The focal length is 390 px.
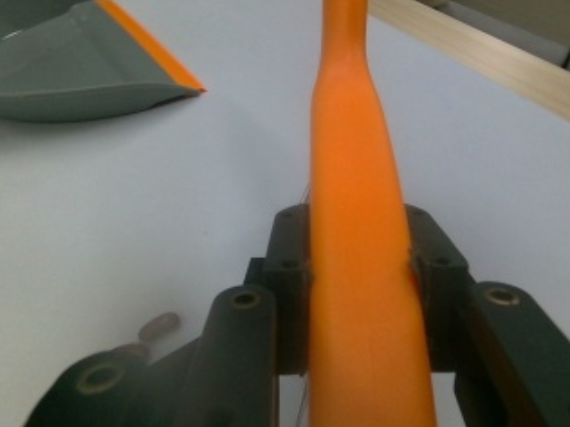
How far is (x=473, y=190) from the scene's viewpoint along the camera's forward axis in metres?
0.20

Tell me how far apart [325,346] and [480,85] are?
26.1 cm

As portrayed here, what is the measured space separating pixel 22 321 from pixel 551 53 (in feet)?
5.04

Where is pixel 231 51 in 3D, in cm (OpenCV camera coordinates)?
(-4.1, -12.5, 30.6)

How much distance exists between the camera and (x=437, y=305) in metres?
0.07

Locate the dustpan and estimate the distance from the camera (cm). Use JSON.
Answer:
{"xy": [47, 65], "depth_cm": 29.4}

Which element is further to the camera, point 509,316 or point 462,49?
point 462,49

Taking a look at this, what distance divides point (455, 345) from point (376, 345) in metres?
0.02

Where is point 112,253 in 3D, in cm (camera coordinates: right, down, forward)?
(-7.9, 1.8, 18.6)

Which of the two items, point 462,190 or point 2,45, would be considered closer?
point 462,190

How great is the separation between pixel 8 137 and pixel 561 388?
11.37 inches

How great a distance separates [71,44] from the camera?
31.3 cm

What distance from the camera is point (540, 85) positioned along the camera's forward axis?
298 mm

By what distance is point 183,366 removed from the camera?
0.07m

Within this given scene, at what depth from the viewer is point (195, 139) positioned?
0.779 feet

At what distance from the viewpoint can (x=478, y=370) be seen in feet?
0.21

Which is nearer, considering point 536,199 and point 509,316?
point 509,316

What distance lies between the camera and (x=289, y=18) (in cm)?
34.0

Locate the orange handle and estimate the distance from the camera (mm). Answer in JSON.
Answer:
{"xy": [359, 235], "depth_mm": 84}
